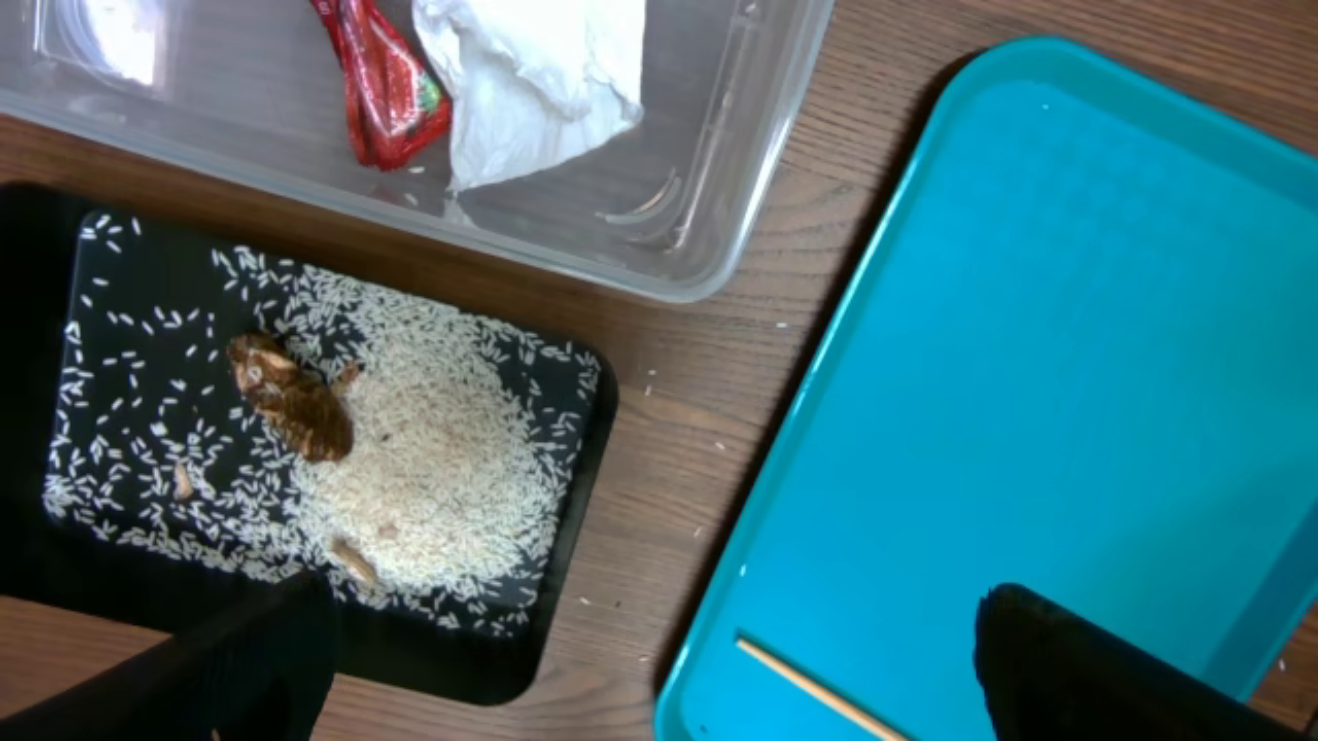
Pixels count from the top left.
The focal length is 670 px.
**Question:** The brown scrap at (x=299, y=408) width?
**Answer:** Measured across, the brown scrap at (x=299, y=408) comes to 0.03 m.

